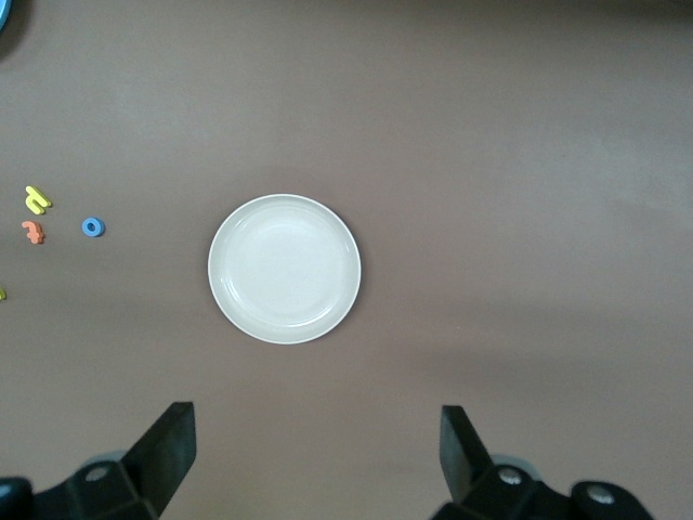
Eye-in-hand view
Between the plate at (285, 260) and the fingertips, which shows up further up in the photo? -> the plate at (285, 260)
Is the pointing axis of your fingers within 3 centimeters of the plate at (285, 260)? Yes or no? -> no
